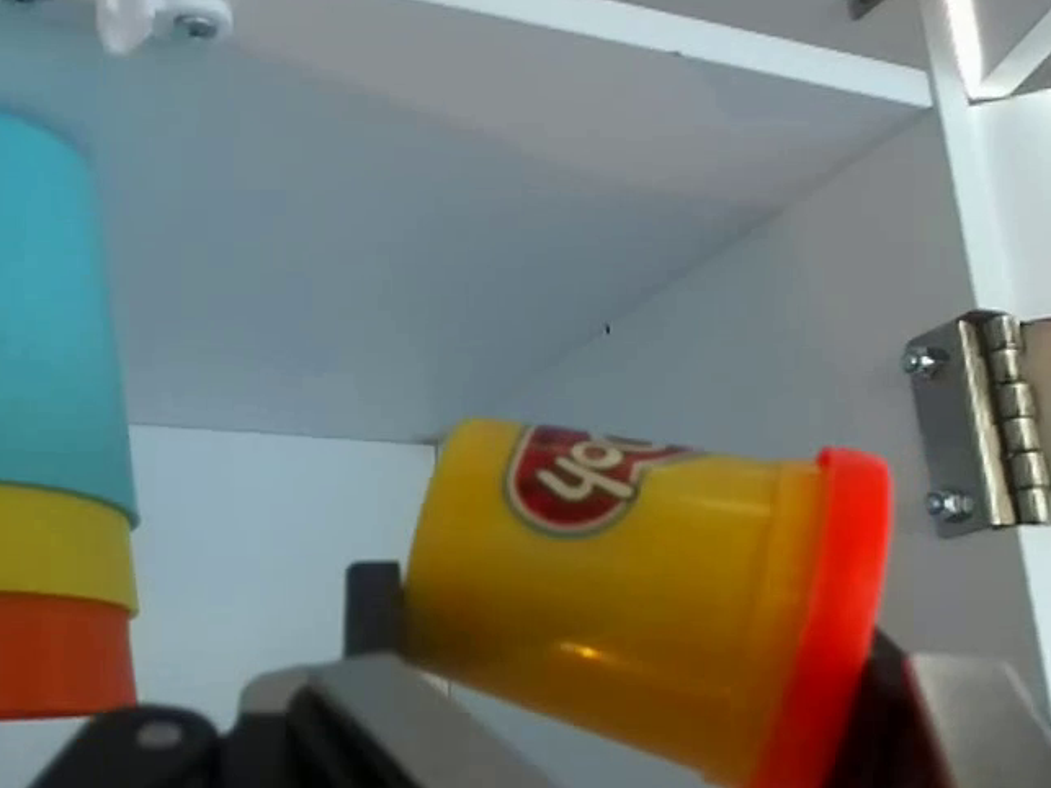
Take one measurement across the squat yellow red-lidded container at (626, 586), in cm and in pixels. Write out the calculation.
Real size ~ 5.7 cm
Opposite edges: (417, 525), (866, 653)
Size in pixels = sqrt((866 - 417)**2 + (653 - 525)**2) = 467 px
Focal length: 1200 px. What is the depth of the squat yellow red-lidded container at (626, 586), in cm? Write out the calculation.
Distance = focal length * real size / size in pixels = 1200 * 5.7 / 467 = 14.6 cm
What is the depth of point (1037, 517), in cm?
24.2
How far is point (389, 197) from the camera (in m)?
0.29
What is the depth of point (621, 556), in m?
0.15
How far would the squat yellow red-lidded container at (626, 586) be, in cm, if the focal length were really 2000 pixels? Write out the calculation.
Distance = focal length * real size / size in pixels = 2000 * 5.7 / 467 = 24.4 cm
